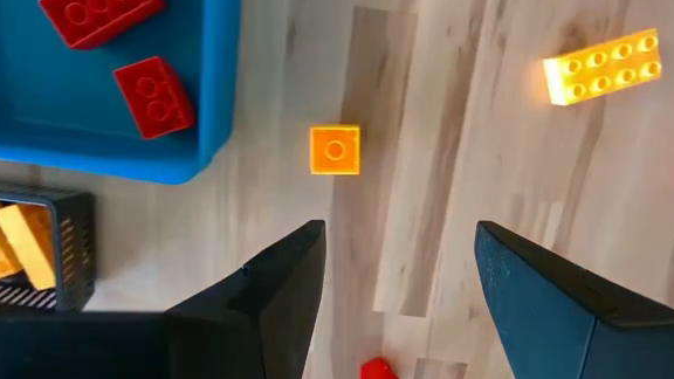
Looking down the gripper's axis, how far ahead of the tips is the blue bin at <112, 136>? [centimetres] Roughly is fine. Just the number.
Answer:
17
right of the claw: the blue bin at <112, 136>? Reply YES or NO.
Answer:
NO
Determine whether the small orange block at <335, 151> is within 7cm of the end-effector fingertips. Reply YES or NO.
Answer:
NO
